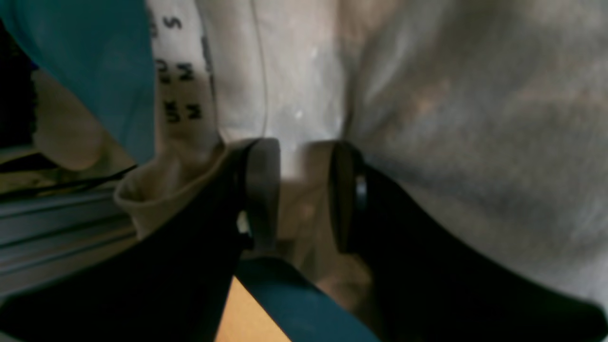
Estimate how far from the lens the surface at (101,212) is. Round it.
=> approx. 24 cm
What's the extra depth of the surface at (42,273) beyond the surface at (268,101)? Round it.
=> approx. 9 cm
Along the viewing direction, how far away is the surface at (58,219)? Round it.
=> approx. 22 cm
How far does the surface at (271,129) lie from the point of view of this shot? Round it.
=> approx. 11 cm
Which object, the surface at (281,119) or the surface at (125,237), has more distance to the camera?
=> the surface at (125,237)
Find the distance between the surface at (281,119) and the surface at (268,101). Round it.
=> approx. 1 cm
